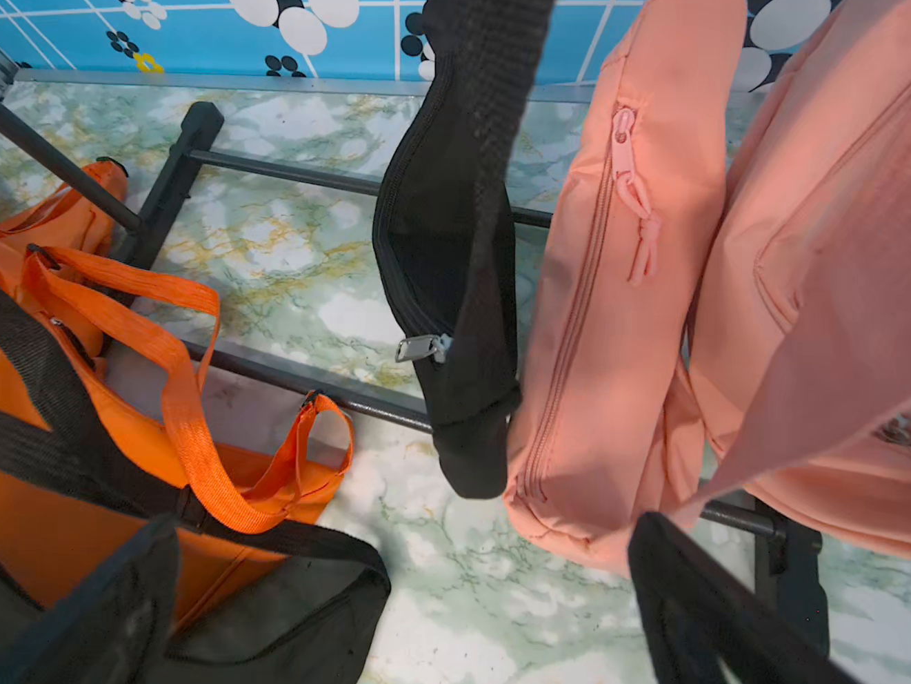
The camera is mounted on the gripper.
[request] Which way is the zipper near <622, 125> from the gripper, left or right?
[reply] right
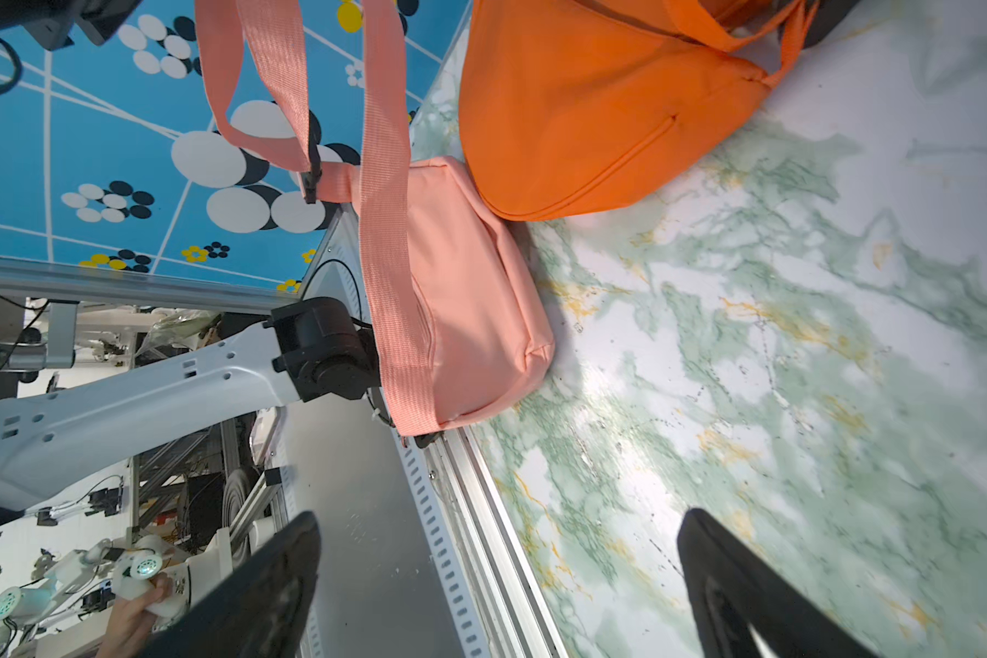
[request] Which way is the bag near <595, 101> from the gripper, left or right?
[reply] right
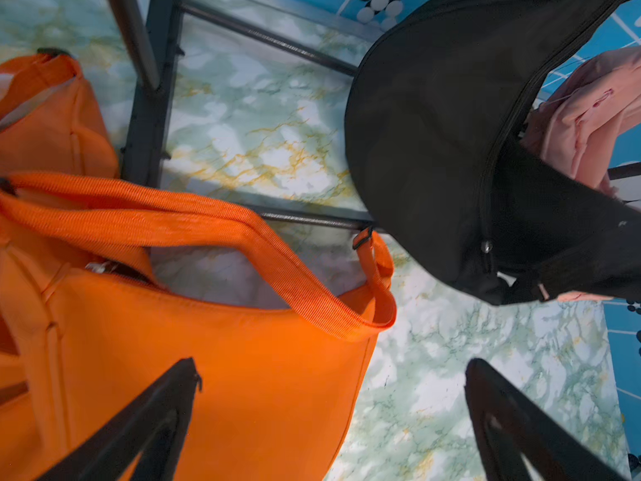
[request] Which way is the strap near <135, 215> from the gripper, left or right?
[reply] left
